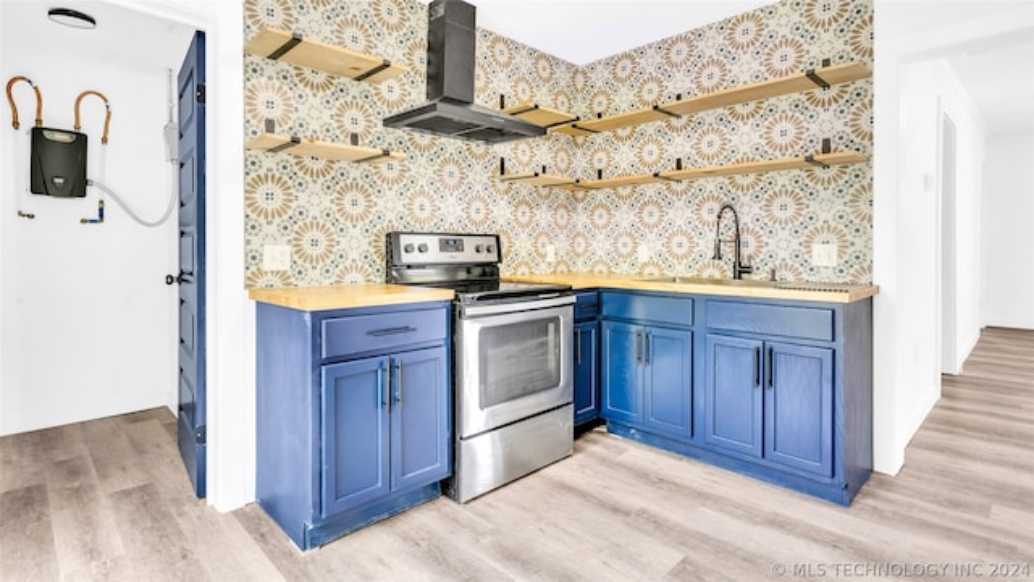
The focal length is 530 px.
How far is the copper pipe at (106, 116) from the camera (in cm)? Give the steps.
Edges: (101, 92), (101, 144)
Actual size: about 33.6 cm
Apparent size = 144 - 92 = 52 px
Depth = focal length * actual size / apparent size = 530 * 33.6 / 52 = 342.5 cm
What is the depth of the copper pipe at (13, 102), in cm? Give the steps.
Edges: (18, 75), (18, 129)
Actual size: about 31.7 cm
Apparent size = 129 - 75 = 54 px
Depth = focal length * actual size / apparent size = 530 * 31.7 / 54 = 311.1 cm
